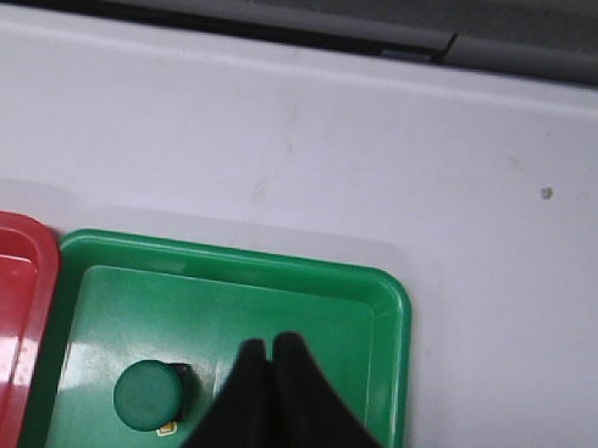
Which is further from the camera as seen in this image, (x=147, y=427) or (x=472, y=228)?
(x=472, y=228)

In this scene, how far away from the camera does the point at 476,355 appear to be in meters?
0.431

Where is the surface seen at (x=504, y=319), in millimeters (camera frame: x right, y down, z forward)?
(146, 68, 440)

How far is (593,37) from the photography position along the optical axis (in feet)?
1.370

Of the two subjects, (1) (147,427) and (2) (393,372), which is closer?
(1) (147,427)

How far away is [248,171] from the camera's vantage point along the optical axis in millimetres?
452

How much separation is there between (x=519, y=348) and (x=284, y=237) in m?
0.182

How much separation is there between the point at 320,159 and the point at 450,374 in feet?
0.592

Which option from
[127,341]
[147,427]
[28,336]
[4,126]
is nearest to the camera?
[147,427]

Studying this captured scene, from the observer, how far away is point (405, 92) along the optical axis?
1.578ft

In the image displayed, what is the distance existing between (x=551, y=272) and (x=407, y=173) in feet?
0.411

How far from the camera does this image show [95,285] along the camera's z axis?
0.417 meters

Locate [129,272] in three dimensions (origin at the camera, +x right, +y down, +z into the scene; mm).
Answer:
(-120, 35, 422)

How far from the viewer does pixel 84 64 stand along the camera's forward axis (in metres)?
0.464

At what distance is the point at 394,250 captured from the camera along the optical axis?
445 mm

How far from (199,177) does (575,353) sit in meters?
0.296

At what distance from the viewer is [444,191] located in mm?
461

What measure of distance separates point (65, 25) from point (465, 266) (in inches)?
14.25

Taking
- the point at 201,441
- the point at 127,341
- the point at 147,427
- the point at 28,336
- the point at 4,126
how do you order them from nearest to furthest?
1. the point at 201,441
2. the point at 147,427
3. the point at 28,336
4. the point at 127,341
5. the point at 4,126

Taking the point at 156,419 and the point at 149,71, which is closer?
the point at 156,419

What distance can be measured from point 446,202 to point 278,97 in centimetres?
15.1

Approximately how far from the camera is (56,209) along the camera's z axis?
0.430 m

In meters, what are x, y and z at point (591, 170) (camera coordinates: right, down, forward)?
(0.223, -0.041, 0.476)
